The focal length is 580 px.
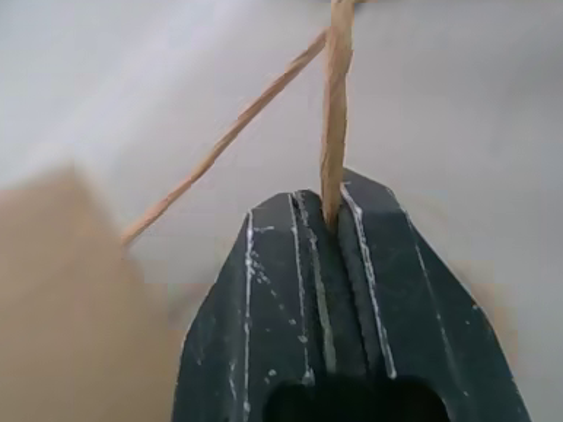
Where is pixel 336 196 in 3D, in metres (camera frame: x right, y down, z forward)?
(0.008, -0.002, 0.081)

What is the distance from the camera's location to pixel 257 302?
2.52 inches

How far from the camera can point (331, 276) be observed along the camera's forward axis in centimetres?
7.0

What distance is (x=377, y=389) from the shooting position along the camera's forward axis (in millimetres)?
59

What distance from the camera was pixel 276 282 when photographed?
6.7 cm

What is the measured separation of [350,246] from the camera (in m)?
0.07

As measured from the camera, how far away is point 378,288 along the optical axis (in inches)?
2.57

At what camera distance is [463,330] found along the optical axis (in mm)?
63

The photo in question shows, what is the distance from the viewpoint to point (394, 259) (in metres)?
0.07

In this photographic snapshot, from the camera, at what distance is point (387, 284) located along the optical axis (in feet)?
0.22
